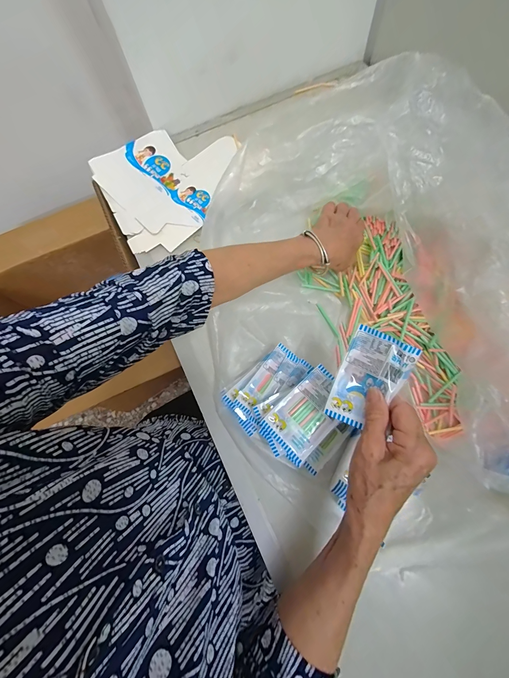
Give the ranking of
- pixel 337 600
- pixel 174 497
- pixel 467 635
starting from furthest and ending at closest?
pixel 467 635 → pixel 174 497 → pixel 337 600

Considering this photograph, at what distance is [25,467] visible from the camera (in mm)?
184

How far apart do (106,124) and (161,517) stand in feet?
3.555

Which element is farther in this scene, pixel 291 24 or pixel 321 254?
pixel 291 24

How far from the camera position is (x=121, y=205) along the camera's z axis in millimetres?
526

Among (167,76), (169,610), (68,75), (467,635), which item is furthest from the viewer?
(68,75)

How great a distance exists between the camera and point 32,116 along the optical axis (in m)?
0.762

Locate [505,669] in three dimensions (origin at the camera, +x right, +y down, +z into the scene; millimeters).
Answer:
(323, 425, 359)

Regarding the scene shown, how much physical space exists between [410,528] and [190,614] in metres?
0.262

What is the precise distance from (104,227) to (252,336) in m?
0.500

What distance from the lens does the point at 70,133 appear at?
2.725 feet

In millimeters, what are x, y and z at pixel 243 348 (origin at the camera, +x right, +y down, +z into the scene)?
(-16, 15, 415)

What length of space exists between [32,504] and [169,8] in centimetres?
70.6

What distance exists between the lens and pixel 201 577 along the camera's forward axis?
0.808ft

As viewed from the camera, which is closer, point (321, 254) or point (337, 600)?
point (337, 600)

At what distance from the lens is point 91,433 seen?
266 millimetres

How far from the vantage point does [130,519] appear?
0.761 feet

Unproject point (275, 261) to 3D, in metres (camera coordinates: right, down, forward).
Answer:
(0.026, -0.093, 0.336)

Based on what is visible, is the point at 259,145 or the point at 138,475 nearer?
the point at 138,475

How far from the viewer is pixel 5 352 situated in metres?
0.174

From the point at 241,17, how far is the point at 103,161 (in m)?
0.365

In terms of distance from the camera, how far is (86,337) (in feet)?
0.703

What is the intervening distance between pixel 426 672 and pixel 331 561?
32.1 cm
